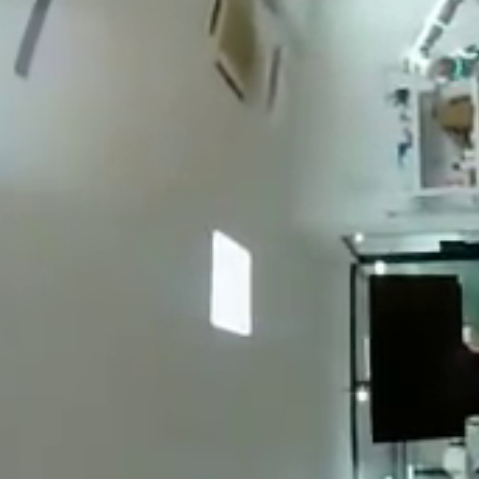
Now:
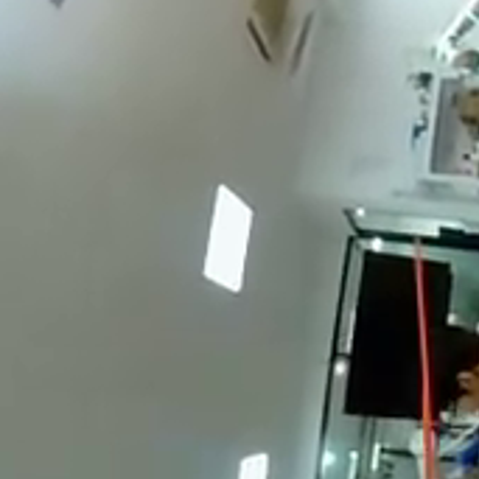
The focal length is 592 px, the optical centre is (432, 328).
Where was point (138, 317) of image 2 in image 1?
[152, 375]
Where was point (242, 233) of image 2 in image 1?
[243, 276]
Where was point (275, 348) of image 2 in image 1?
[295, 386]
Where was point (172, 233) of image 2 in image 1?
[171, 287]
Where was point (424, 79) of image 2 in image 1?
[401, 95]
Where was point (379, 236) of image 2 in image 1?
[381, 259]
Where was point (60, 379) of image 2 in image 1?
[81, 448]
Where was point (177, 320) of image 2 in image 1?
[192, 372]
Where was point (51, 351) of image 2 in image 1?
[68, 421]
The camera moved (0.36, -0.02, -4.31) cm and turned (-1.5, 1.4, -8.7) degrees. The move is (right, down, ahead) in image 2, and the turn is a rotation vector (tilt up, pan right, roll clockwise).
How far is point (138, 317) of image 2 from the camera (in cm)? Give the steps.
In image 1: (152, 375)
Lens distortion: too large to triangulate
Depth by eye ≈ 266.2 cm
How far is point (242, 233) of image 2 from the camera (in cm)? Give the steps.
In image 1: (243, 276)
Lens distortion: too large to triangulate
Depth by eye ≈ 380.8 cm
